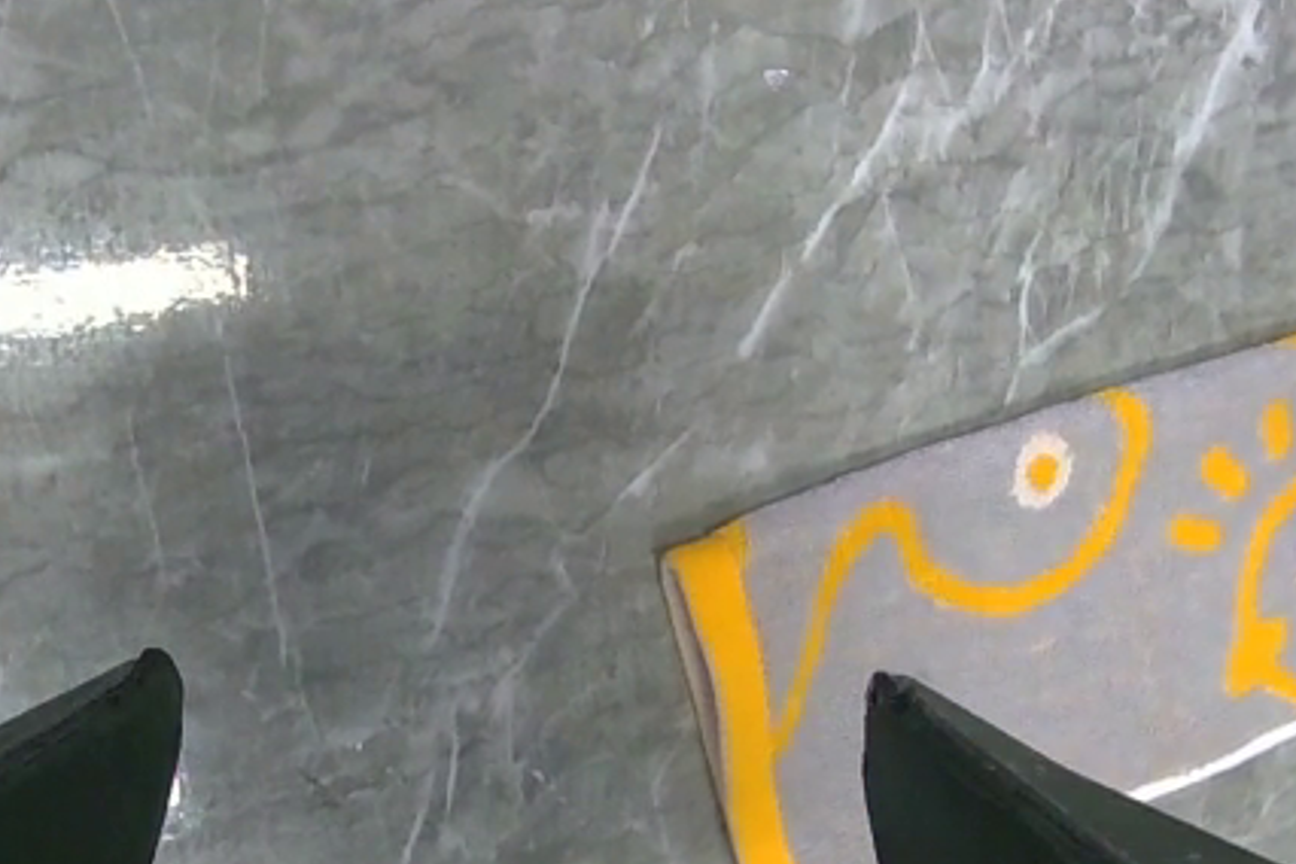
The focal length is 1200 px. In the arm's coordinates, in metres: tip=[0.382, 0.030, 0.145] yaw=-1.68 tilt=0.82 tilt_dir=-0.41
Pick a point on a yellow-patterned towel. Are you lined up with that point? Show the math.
Yellow-patterned towel: pixel (1200, 561)
Spot straight below the gripper: (368, 569)
Offset right in the picture ≈ 0.237 m
Offset up in the picture ≈ -0.002 m
Picture right, in the arm's axes = (cos(yaw), sin(yaw)) = (cos(-1.68), sin(-1.68)) = (-0.109, -0.994)
Picture up, in the arm's axes = (-sin(yaw), cos(yaw)) = (0.994, -0.109)
Move = offset right * picture right + offset up * picture up = 0.237 * (-0.109, -0.994) + (-0.002) * (0.994, -0.109) = (-0.028, -0.235) m
Target = tip + move = (0.382, 0.030) + (-0.028, -0.235) = (0.354, -0.205) m
Distance to move = sqrt((-0.028)^2 + (-0.235)^2) = 0.237 m
Lined up (within 0.02 m)? 0.237 >= 0.02, so no
